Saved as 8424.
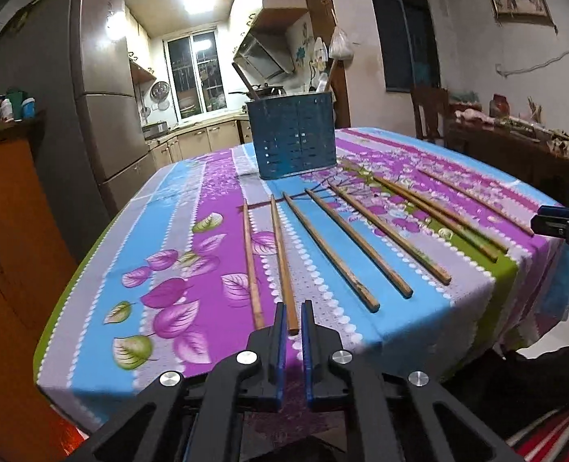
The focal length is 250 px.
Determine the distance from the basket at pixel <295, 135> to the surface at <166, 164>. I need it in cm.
186.6 cm
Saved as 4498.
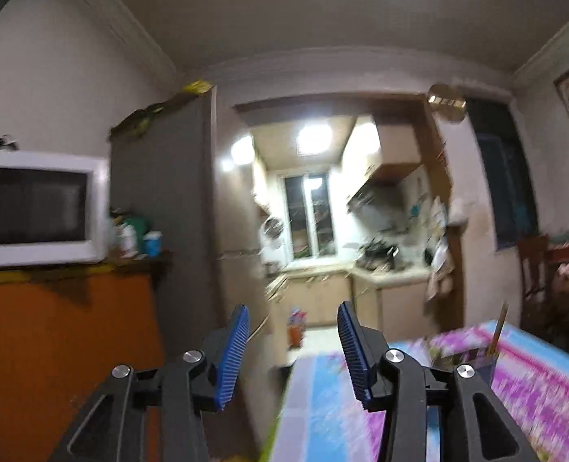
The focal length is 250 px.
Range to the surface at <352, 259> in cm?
349.3 cm
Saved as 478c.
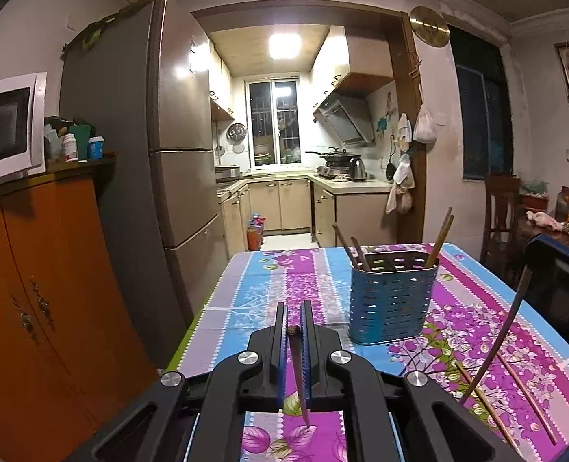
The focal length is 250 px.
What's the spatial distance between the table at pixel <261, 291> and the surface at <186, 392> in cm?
52.8 cm
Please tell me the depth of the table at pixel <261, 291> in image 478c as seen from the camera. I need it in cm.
58.4 cm
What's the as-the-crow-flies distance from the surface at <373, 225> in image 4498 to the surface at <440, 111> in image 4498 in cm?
171.6 cm
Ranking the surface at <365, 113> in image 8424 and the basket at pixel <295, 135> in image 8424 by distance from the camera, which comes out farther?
The surface at <365, 113> in image 8424
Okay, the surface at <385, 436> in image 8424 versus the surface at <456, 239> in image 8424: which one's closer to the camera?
The surface at <385, 436> in image 8424
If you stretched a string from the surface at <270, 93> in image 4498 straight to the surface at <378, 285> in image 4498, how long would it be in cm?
159.3 cm
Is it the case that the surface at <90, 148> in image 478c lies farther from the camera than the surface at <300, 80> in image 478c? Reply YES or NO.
NO
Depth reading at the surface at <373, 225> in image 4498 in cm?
295.4 cm
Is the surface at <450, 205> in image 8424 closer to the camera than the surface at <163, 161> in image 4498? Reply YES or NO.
YES
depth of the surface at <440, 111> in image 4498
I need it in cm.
146.3 cm
